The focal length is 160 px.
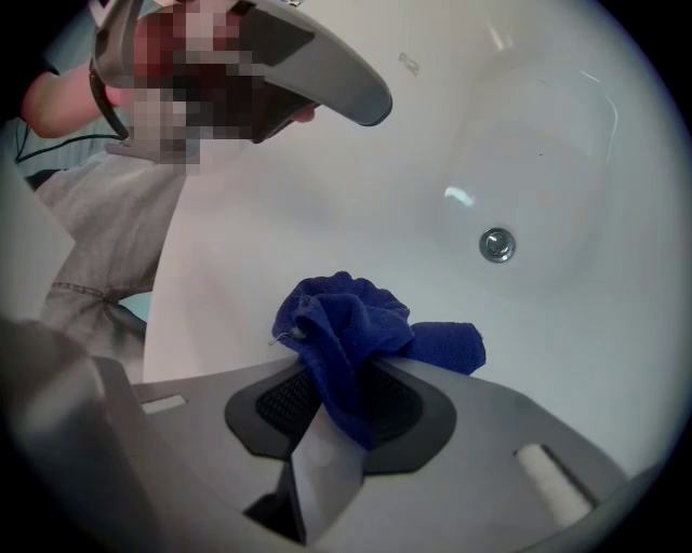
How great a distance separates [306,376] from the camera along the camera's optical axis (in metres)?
0.086

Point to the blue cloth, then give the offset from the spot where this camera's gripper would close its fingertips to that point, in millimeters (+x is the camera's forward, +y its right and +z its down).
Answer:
(351, 336), offset (-9, 11, -16)

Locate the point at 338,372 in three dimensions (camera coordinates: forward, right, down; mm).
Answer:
(92, -4, 58)

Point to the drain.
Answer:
(497,244)

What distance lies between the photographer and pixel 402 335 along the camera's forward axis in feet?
0.327

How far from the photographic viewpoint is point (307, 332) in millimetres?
94

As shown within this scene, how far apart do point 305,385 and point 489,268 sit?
35.3 centimetres

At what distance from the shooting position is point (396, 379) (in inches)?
2.84

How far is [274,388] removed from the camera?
0.065 m

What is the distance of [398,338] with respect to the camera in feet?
0.326

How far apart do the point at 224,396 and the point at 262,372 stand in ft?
0.081

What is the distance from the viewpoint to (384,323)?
0.333 ft

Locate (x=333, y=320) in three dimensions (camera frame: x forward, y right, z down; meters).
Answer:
(0.102, -0.008, 0.027)

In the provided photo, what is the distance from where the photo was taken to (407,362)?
0.085m
